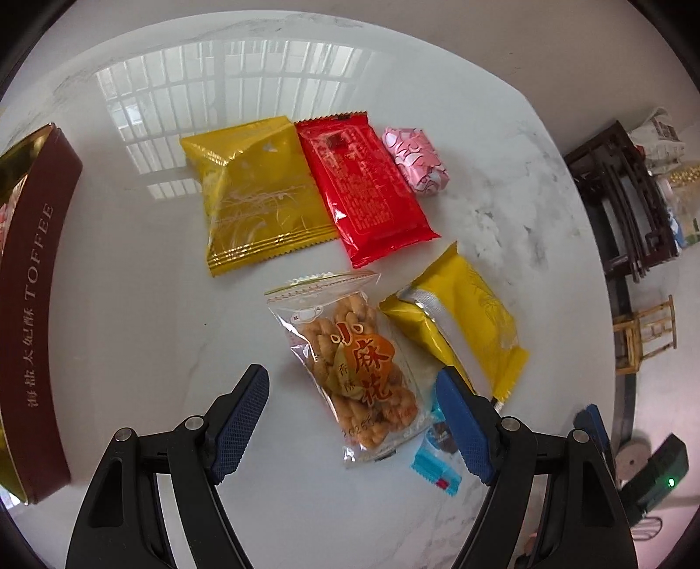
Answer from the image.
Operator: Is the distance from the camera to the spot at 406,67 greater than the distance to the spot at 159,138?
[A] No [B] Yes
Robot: B
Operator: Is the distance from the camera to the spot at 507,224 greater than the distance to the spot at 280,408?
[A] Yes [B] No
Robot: A
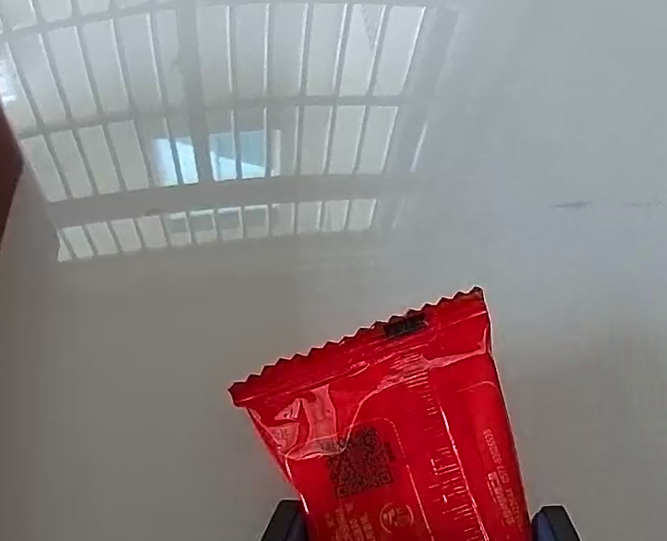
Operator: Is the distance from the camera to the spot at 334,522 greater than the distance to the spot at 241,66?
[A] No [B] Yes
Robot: A
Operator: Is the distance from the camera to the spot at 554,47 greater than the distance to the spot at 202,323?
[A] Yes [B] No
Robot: A
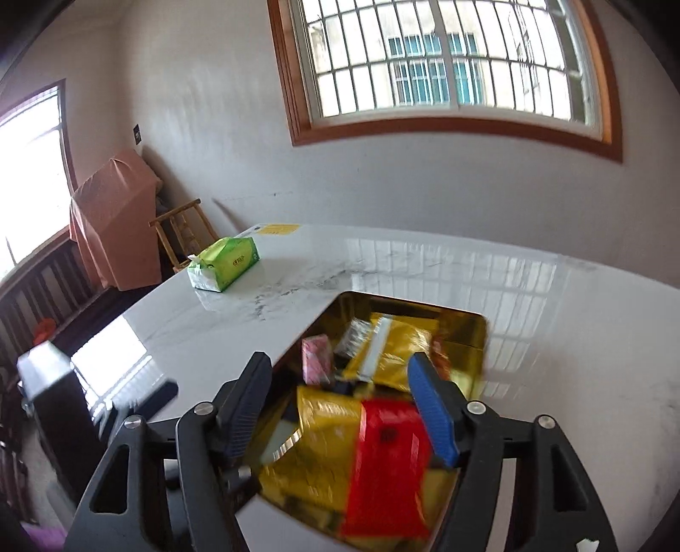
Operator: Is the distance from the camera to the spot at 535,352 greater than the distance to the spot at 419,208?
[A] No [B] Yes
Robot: A
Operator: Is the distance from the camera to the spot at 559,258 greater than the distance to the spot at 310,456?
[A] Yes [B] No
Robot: A
